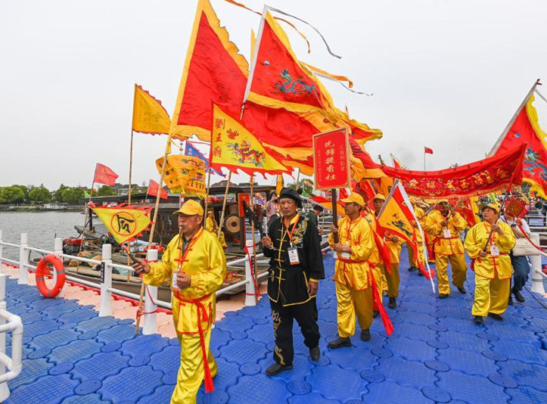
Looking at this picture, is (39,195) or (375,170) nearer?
(375,170)

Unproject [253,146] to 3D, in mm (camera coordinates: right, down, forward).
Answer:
(-262, -769, 4298)

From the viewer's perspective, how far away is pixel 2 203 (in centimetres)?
5866

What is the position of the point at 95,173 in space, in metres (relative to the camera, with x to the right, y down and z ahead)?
(-6.73, -1.10, 12.29)

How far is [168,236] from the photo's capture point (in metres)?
11.0

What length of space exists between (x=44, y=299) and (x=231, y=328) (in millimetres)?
4016

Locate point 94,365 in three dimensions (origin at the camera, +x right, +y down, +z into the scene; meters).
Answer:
(-2.00, 1.82, 3.66)

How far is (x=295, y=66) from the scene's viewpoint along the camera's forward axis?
4.74 m

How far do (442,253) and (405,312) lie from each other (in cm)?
169

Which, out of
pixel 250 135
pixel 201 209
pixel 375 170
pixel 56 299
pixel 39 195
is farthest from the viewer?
pixel 39 195

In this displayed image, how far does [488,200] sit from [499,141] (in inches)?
108

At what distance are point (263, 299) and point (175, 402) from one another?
337 cm

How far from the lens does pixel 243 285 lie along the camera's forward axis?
6.23m

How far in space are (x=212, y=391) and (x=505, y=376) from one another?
9.68 ft

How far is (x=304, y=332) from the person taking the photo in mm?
3608

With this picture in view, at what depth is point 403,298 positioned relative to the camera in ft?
19.4

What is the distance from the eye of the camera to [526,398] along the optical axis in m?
2.74

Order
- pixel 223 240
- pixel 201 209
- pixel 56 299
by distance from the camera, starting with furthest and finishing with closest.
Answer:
pixel 223 240 → pixel 56 299 → pixel 201 209

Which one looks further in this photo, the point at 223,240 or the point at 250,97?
the point at 223,240

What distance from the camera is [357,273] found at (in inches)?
155

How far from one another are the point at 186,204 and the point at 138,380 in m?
1.92

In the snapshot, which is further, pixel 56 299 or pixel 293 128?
pixel 56 299

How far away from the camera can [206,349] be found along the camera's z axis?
2.89 m
